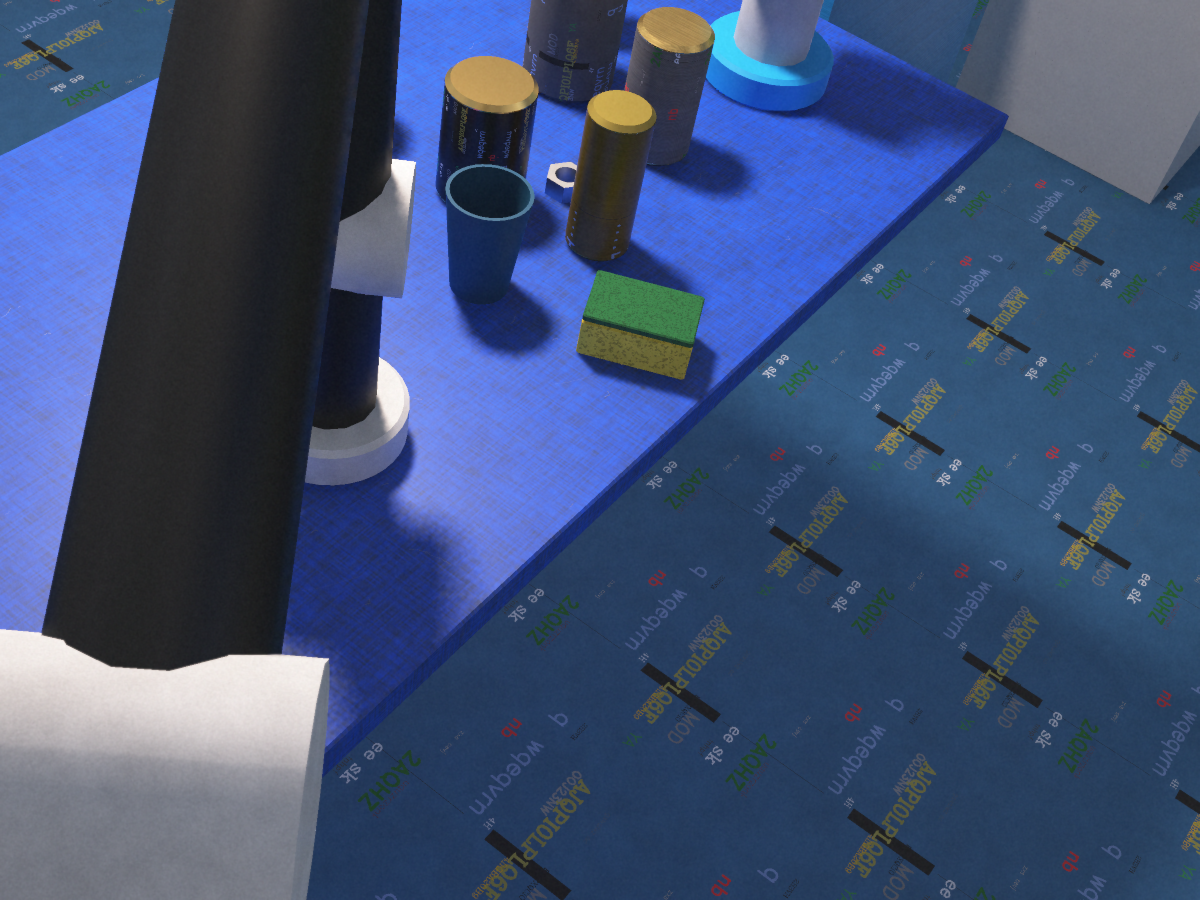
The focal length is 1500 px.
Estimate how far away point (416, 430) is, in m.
1.063
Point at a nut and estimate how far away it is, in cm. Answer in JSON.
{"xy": [561, 181], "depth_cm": 125.2}
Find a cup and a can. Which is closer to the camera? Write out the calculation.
Cup: pixel (483, 238), depth ~ 110.2 cm
Can: pixel (670, 76), depth ~ 124.2 cm
Comparison: 110.2 < 124.2
Closer to the camera: cup
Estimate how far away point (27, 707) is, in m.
0.358
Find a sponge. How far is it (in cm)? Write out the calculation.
Position in the image: (640, 324)
Opposite edges: (584, 310), (694, 338)
Span in the image = sqrt((694 - 584)**2 + (338 - 310)**2) = 114 px
True span ~ 8.5 cm
Depth = focal length * true span / span in the image = 1500 * 8.5 / 114 = 111.8 cm
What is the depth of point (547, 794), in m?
1.897
